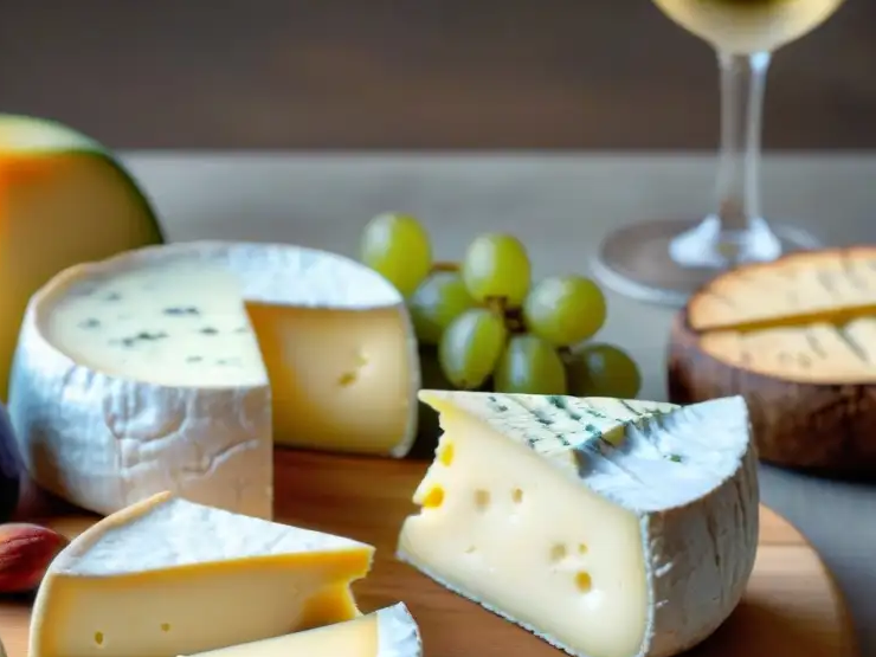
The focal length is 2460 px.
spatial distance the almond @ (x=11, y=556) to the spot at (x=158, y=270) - 12 cm
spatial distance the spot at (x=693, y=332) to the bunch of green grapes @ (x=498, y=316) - 5 cm
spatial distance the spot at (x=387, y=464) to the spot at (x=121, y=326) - 8 cm
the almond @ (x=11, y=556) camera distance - 57 cm
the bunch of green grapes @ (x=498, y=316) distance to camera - 63 cm
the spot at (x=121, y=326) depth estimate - 63 cm
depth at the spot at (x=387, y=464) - 64 cm
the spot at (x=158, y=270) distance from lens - 66 cm
